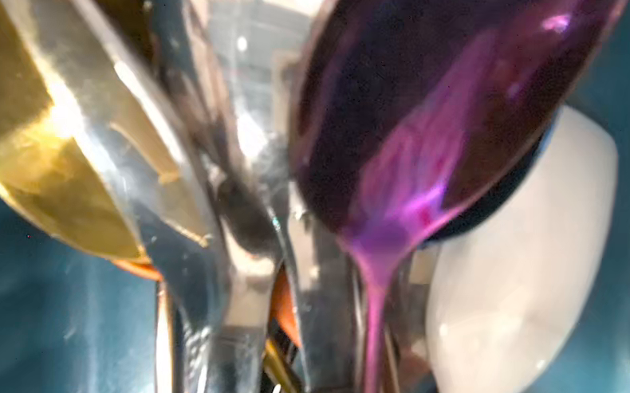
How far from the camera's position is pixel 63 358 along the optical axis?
12.7 centimetres

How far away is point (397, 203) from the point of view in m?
0.08

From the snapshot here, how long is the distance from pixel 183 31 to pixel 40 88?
2.1 cm

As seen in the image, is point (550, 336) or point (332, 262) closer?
point (332, 262)

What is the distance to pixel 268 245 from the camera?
0.08m

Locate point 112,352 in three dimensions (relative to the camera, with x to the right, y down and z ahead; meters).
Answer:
(-0.051, 0.037, 0.134)

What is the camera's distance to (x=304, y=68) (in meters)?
0.07

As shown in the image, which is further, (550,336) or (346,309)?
(550,336)

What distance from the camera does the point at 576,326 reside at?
12.7 centimetres

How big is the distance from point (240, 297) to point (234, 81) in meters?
0.03

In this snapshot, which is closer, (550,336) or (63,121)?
(63,121)

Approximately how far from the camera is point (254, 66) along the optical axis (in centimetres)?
7.2

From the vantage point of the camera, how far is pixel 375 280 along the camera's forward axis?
7.8cm

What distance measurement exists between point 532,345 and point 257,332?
0.08 meters

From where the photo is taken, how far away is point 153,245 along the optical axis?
7.6cm

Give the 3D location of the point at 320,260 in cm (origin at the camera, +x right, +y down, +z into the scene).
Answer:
(0.1, 0.9, 7.7)

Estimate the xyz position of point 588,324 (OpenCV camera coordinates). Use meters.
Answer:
(0.064, 0.028, 0.126)

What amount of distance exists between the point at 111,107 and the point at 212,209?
0.02 metres

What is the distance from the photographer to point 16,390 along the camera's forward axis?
11.4 centimetres

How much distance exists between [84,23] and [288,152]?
31mm

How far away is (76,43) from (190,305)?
0.121 ft
